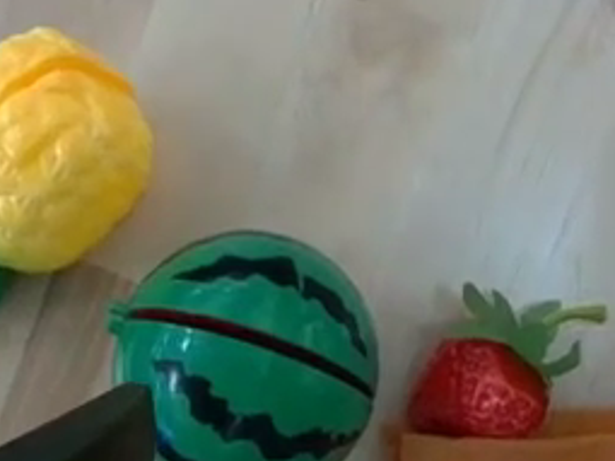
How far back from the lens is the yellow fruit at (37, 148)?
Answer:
18cm
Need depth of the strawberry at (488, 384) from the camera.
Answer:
18cm
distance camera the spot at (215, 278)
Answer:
17cm
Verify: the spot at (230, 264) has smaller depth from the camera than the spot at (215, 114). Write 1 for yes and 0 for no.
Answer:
1
